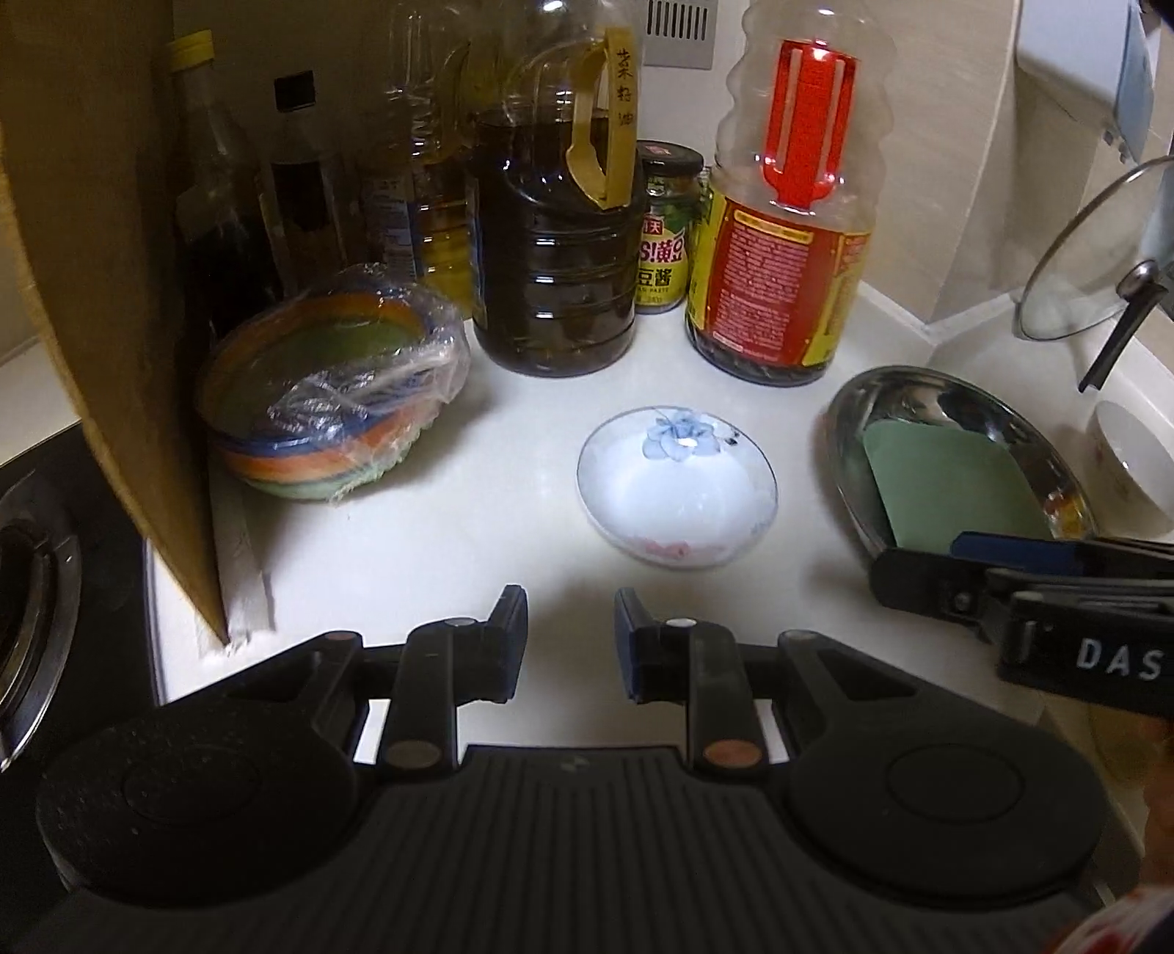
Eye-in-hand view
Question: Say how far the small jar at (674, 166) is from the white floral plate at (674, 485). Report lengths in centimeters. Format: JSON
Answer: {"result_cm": 21.5}

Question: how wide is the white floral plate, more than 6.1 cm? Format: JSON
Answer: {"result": true}

